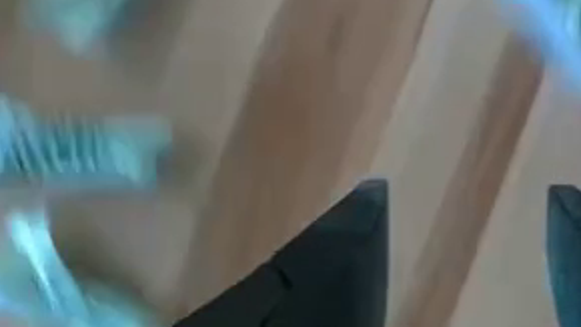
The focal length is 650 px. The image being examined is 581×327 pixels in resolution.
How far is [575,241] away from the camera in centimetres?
8.7

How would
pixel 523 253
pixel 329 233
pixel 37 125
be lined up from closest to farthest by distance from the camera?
pixel 329 233 → pixel 37 125 → pixel 523 253

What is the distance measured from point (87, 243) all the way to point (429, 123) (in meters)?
0.11

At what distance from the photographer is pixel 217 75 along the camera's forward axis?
0.649 feet

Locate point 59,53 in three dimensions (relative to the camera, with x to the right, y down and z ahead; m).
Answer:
(-0.063, -0.031, 0.195)

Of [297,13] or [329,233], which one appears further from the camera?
[297,13]

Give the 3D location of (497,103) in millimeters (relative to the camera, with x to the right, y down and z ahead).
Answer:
(67, -19, 203)

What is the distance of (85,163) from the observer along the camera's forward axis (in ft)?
0.63

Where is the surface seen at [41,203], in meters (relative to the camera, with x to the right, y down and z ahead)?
(-0.068, 0.011, 0.200)

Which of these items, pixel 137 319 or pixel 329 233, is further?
pixel 137 319

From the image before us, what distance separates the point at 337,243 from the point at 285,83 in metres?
0.12

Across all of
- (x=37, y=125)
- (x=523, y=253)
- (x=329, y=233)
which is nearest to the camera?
(x=329, y=233)

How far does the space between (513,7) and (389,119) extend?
0.06 metres

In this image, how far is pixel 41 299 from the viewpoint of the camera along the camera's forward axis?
0.651 feet

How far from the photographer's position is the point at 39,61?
19.5 centimetres

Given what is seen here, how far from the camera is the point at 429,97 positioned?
0.661 feet

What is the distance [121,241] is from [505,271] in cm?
12.0

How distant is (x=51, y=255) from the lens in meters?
0.19

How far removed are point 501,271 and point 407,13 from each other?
91 mm

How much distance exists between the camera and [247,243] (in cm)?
20.5

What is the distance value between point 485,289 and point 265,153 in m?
0.09

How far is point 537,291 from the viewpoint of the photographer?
8.33 inches
